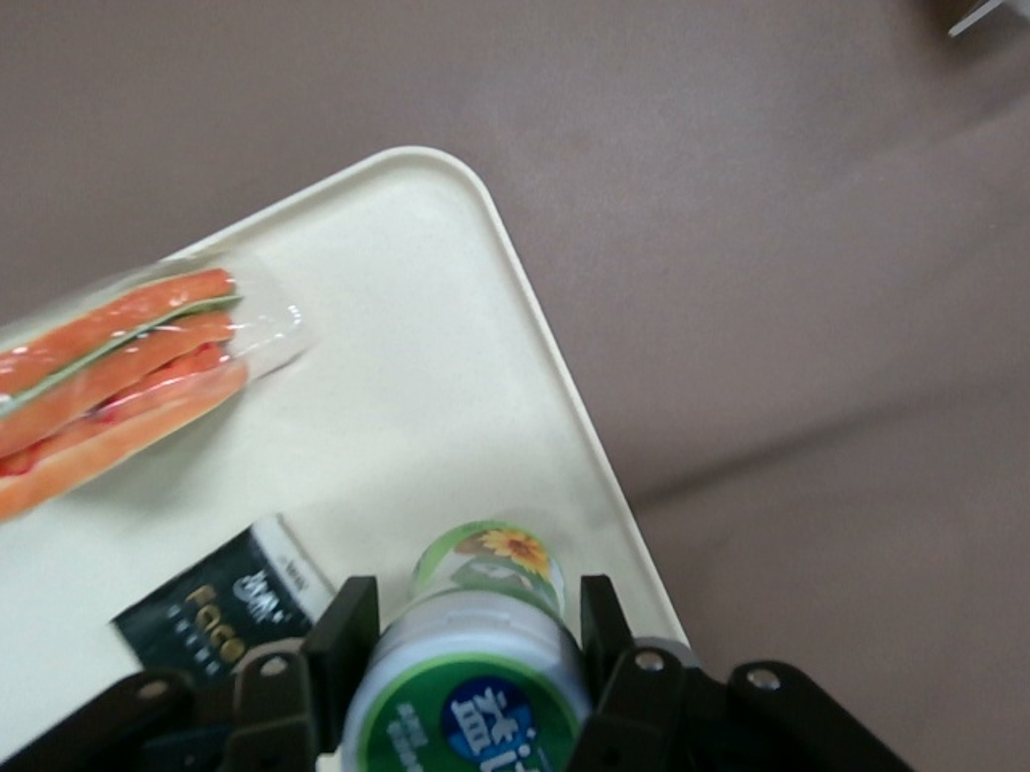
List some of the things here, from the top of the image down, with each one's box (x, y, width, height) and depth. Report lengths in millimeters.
white tray: [0, 148, 686, 611]; 258 mm
packaged sandwich: [0, 254, 306, 264]; 197 mm
black coffee packet: [113, 516, 220, 168]; 243 mm

